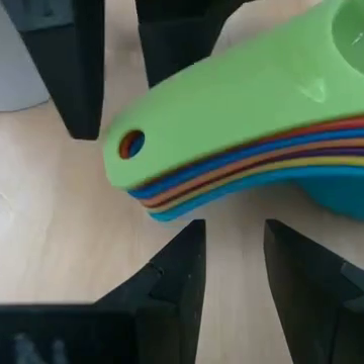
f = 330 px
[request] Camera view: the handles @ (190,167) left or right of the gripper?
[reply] left
